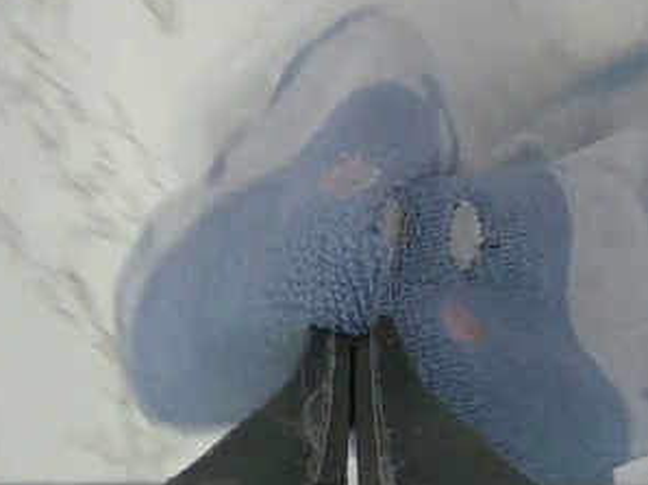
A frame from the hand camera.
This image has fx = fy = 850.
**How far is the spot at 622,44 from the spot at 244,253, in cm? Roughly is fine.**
31 cm

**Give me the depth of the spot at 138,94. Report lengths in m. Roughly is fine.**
0.48 m

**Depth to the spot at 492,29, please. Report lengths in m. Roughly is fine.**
0.42 m

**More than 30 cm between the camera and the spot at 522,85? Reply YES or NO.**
YES

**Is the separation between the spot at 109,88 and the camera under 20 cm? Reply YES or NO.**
NO

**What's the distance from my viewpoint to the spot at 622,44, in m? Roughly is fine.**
0.40 m

